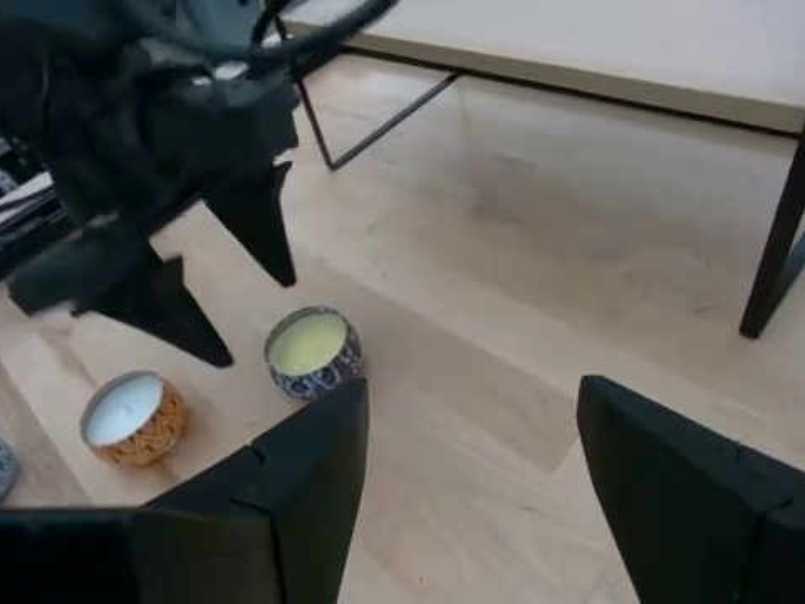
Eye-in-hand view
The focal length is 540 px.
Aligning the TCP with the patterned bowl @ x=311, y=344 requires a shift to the left.
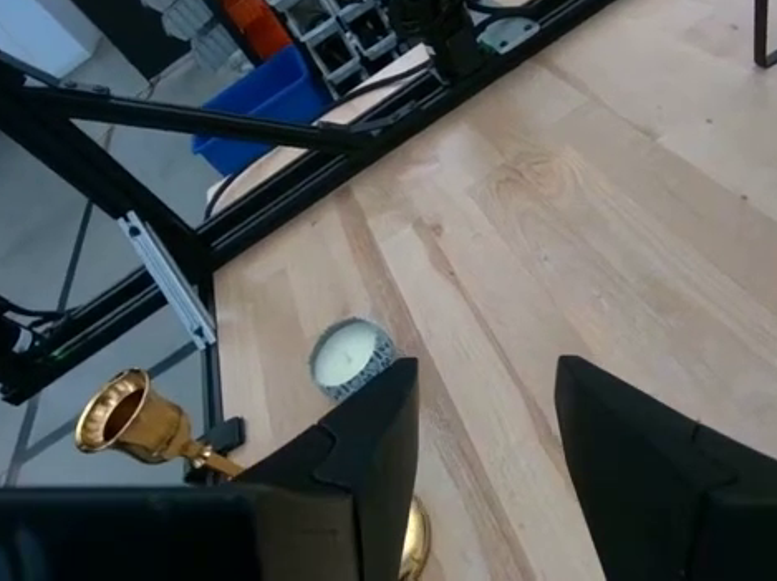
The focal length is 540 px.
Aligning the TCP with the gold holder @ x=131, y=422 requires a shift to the left.
